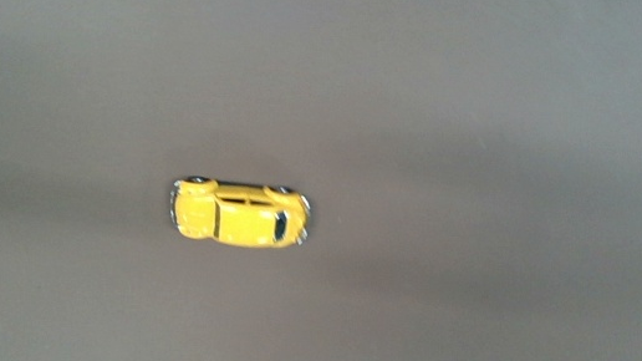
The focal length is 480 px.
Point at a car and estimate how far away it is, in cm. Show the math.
Position in the image: (230, 213)
Endpoints: (170, 205), (307, 222)
Span in the image = √((307 - 170)² + (222 - 205)²) = 138 px
True span ≈ 10.9 cm
Depth = focal length × true span / span in the image = 480 × 10.9 / 138 = 37.9 cm
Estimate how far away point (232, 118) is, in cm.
36.4
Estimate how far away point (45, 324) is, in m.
0.444
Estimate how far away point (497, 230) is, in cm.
40.0
